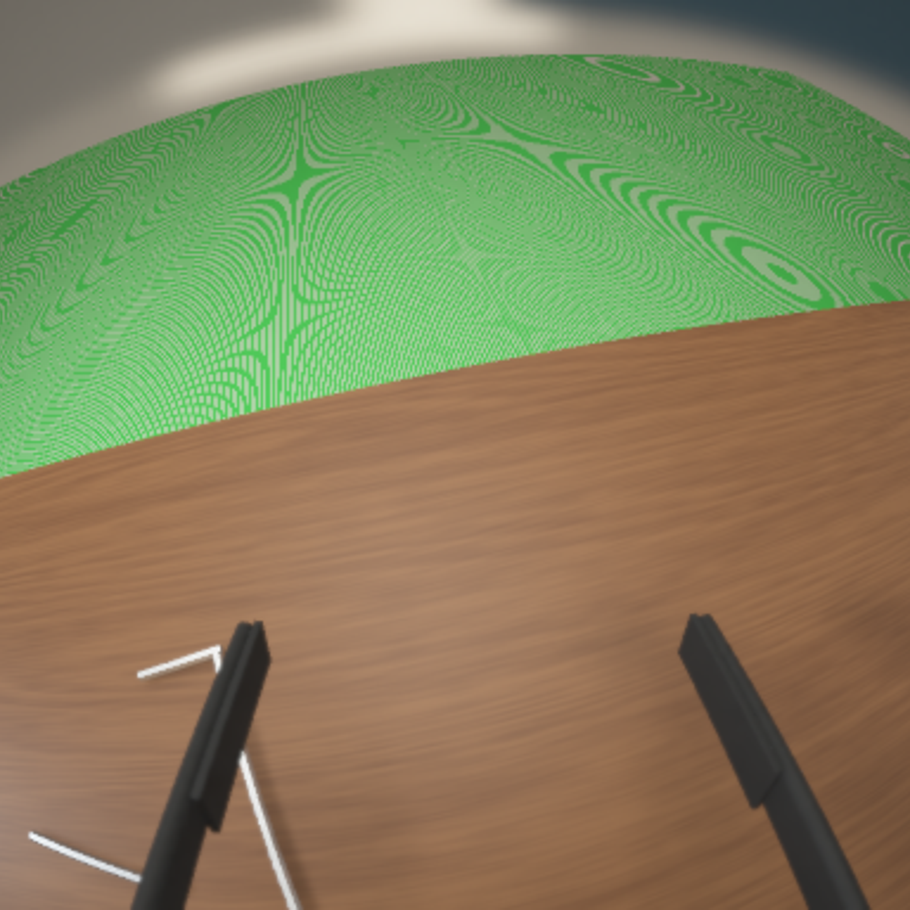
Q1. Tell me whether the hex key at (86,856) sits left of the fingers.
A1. yes

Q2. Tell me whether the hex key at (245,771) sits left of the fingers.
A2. yes

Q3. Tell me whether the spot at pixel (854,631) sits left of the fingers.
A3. no

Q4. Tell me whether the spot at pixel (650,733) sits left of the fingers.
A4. no

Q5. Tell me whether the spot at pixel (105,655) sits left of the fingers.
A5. yes

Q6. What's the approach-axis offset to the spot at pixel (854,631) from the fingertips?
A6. That'd be 2.1 centimeters.

